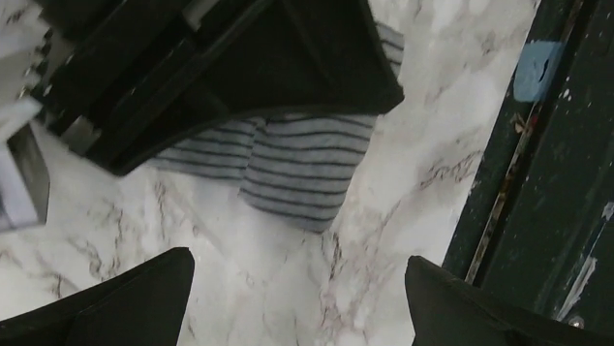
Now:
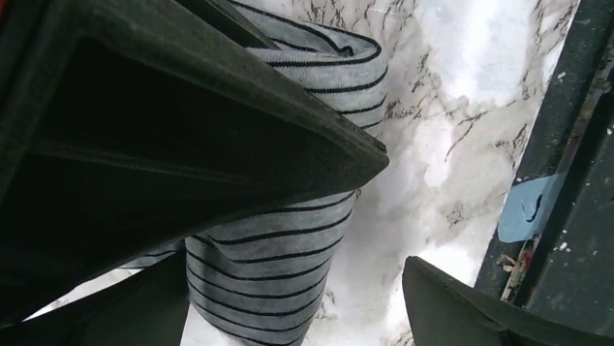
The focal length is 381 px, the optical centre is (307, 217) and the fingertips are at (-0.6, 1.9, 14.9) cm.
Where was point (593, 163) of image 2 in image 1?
[591, 17]
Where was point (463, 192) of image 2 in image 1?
[496, 23]
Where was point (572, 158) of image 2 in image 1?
[572, 29]
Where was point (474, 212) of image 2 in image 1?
[502, 44]
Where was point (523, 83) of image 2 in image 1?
out of view
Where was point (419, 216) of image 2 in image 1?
[461, 40]
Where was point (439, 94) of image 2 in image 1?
out of view
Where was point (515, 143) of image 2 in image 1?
out of view
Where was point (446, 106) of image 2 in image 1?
out of view
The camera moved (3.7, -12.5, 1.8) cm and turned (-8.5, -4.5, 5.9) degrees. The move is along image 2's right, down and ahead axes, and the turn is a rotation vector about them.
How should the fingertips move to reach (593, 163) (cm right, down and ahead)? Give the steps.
Same point in image 1: (591, 17)
Lens distortion: small
With the camera's turn undone = (591, 17) rotated by (8.5, 4.5, -5.9) degrees = (646, -116)
Shift in y = -116 - 163 = -279 px
Pixels from centre = -116 - 217 = -333 px
Depth = (focal length × move down - pixels from centre × move ahead) / shift = (381 × (-12.5) - (-333) × 1.8) / (-279) = (-4762.5 - (-599.4)) / (-279) = -4163.1 / (-279) = 14.9 cm
Right of the camera ≈ 11.4 cm
Down from the camera ≈ -2.2 cm
Offset = (right, down, depth) - fingertips = (11.4, -2.2, 14.9) - (-0.6, 1.9, 14.9) = (12.0, -4.1, 0.0) cm
Between the fingers? no
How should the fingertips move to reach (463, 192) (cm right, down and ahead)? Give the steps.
Same point in image 1: (496, 23)
Lens distortion: small
With the camera's turn undone = (496, 23) rotated by (8.5, 4.5, -5.9) degrees = (529, -89)
Shift in y = -89 - 192 = -281 px
Pixels from centre = -89 - 217 = -306 px
Depth = (focal length × move down - pixels from centre × move ahead) / shift = (381 × (-12.5) - (-306) × 1.8) / (-281) = (-4762.5 - (-550.8)) / (-281) = -4211.7 / (-281) = 15.0 cm
Right of the camera = (x - centre x) × depth / focal length = (463 - 307) × 15.0 / 381 = 6.1 cm
Down from the camera = (y - centre y) × depth / focal length = (192 - 217) × 15.0 / 381 = -1.0 cm
Offset = (right, down, depth) - fingertips = (6.1, -1.0, 15.0) - (-0.6, 1.9, 14.9) = (6.7, -2.9, 0.1) cm
Between the fingers? no
